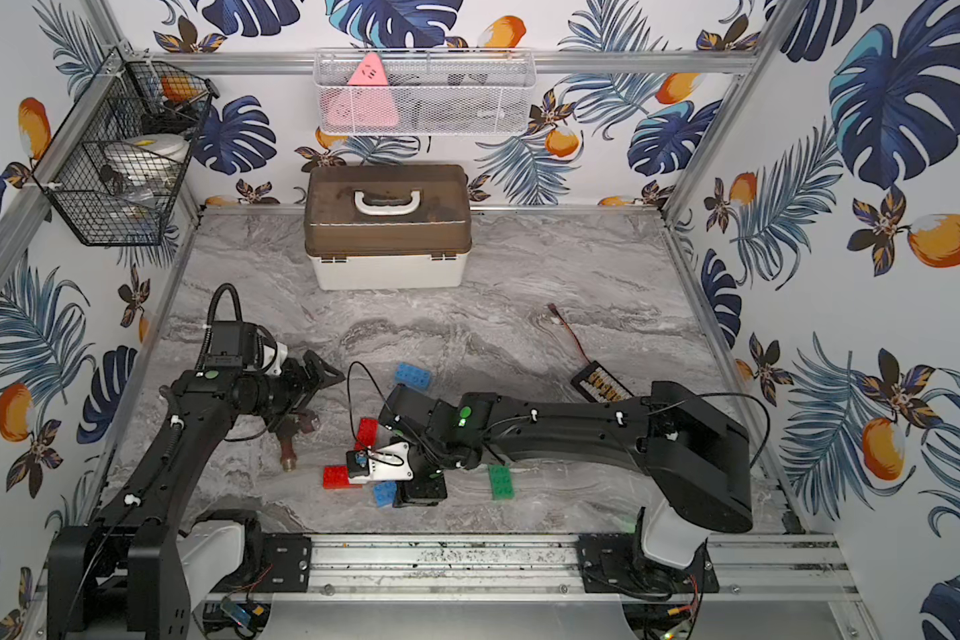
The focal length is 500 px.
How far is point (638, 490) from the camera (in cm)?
83.2
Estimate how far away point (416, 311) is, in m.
1.057
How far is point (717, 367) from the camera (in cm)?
99.0
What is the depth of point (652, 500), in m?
0.821
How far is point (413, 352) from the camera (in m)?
0.995
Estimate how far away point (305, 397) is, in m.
0.739
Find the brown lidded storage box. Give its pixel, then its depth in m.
(415, 232), 0.958 m
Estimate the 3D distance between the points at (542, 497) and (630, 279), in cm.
52.9
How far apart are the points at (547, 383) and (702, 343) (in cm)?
34.3
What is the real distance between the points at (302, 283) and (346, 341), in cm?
18.0
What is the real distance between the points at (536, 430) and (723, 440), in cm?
17.5
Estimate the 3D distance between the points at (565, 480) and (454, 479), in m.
0.187
